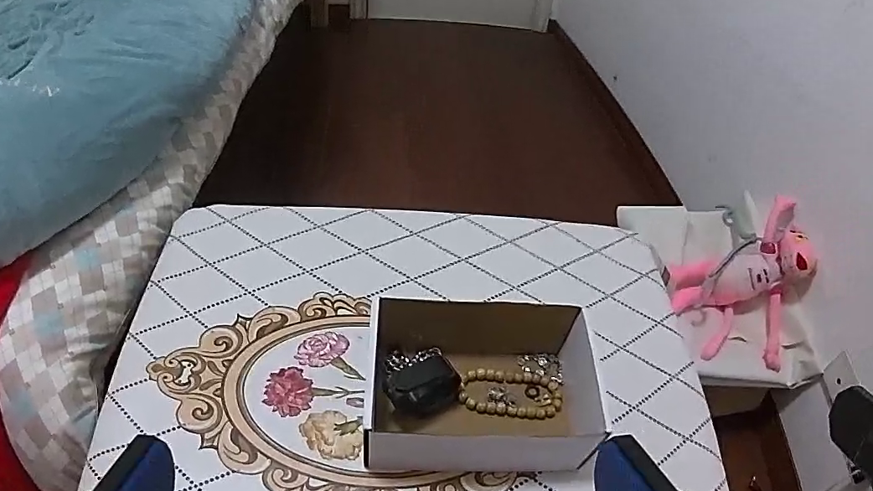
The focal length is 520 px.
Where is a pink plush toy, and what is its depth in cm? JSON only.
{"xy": [784, 258], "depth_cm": 71.3}
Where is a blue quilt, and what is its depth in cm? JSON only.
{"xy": [30, 95], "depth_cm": 44.9}
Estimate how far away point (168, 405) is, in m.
0.413
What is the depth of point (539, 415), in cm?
41.3
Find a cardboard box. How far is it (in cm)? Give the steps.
Location: (477, 333)
Endpoints: (485, 470), (490, 302)
Size in the image = √((490 − 485)² + (470 − 302)²) = 168 px
Actual size ≈ 13.5 cm
Distance from the camera = focal length × actual size ÷ size in the image = 520 × 13.5 ÷ 168 = 41.8 cm
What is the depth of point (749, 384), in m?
0.722
